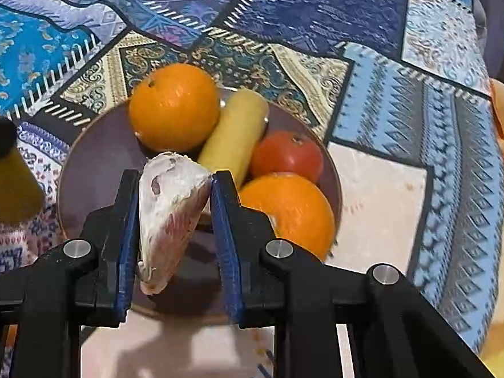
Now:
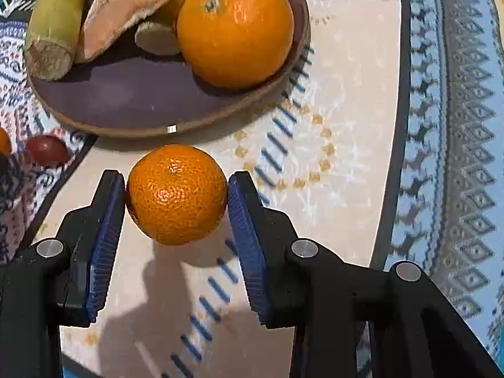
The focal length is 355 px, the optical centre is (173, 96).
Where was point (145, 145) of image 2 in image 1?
[171, 316]
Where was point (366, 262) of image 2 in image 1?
out of view
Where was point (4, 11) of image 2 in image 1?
[29, 108]
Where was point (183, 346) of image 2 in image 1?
out of view
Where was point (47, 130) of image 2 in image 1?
hidden
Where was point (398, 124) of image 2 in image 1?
hidden
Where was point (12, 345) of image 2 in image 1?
on the gripper
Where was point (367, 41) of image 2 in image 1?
[385, 236]
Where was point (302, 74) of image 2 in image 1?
hidden
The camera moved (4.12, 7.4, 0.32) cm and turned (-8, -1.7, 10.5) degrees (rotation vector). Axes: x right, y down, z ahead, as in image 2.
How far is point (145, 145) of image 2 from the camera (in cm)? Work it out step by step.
Match in image 1: (171, 316)
Lens distortion: too large to triangulate
Estimated depth ≈ 19.3 cm
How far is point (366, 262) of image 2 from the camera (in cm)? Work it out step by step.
Match in image 1: out of view, so can't triangulate
Estimated depth ≈ 13.1 cm
